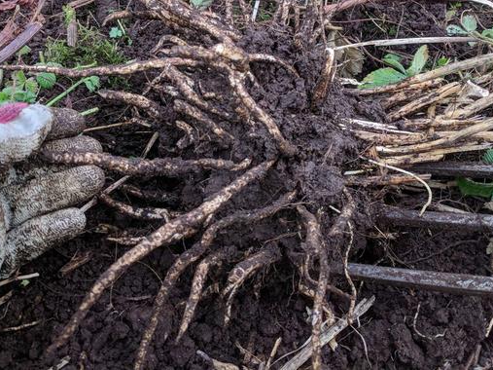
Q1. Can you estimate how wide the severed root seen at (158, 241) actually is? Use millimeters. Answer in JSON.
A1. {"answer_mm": 11}

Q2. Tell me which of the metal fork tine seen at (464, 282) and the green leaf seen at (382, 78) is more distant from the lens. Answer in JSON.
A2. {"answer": "green leaf"}

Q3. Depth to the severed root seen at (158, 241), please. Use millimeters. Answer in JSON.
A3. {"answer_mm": 504}

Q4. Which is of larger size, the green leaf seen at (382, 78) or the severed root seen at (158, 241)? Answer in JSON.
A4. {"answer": "severed root"}

